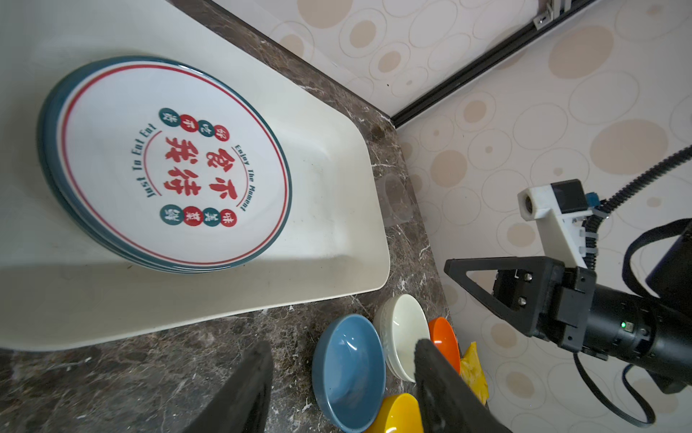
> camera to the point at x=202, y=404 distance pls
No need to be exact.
It's 8 inches away.
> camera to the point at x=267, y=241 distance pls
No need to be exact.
It's 10 inches away.
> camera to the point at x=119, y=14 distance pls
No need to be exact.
It's 8 inches away.
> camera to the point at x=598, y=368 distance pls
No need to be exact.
It's 21 inches away.
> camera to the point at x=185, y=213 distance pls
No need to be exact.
It's 9 inches away.
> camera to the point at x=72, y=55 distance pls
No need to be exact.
It's 8 inches away.
